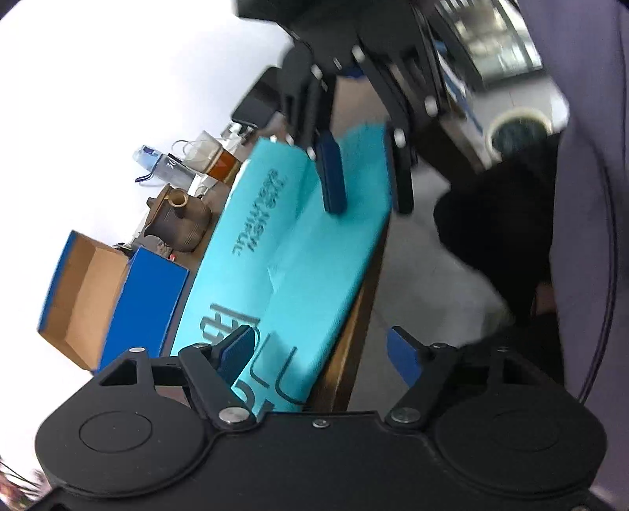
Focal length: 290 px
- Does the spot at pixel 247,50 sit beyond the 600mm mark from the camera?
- Yes
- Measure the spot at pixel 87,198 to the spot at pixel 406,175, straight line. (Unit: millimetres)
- 839mm
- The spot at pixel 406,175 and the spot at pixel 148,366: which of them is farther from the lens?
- The spot at pixel 406,175
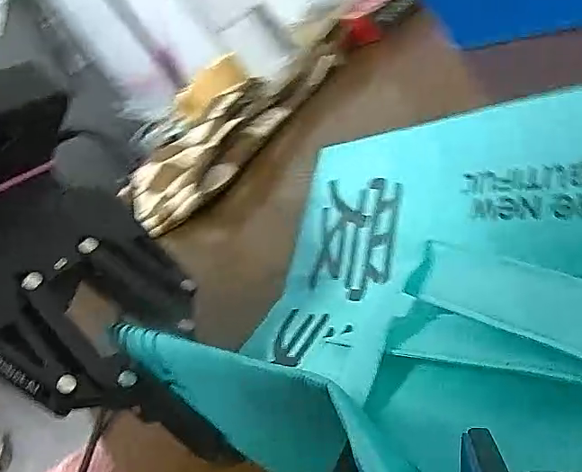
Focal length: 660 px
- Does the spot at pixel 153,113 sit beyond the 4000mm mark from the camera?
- No
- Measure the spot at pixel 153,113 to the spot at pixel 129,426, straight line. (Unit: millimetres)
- 2439mm
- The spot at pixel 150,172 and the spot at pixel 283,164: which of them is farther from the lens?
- The spot at pixel 150,172
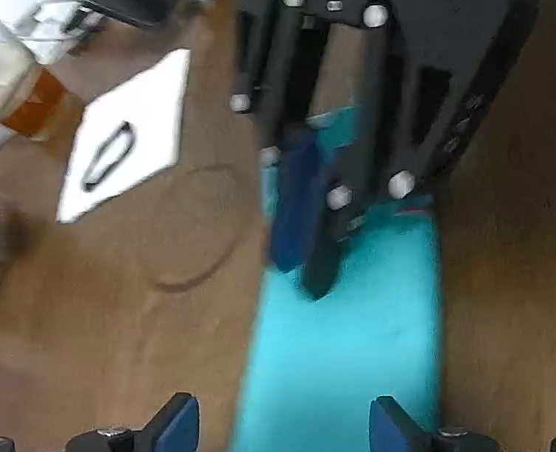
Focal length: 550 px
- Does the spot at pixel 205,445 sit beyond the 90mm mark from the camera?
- Yes
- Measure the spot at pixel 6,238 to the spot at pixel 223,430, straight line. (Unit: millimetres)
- 268mm
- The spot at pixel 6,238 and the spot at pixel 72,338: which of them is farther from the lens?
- The spot at pixel 6,238
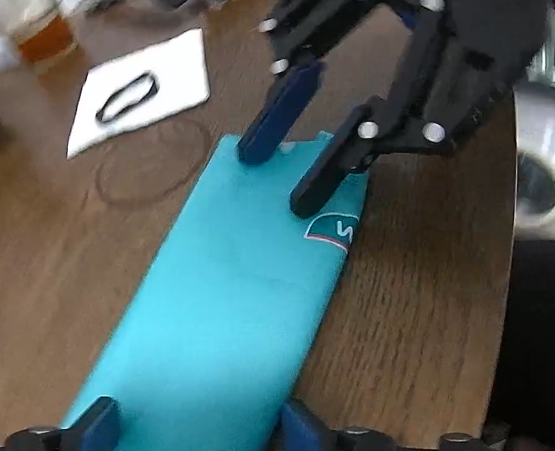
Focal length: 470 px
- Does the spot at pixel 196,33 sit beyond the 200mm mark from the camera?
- Yes
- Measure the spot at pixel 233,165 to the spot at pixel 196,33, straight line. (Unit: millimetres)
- 179mm
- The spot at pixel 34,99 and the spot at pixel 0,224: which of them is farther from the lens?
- The spot at pixel 34,99
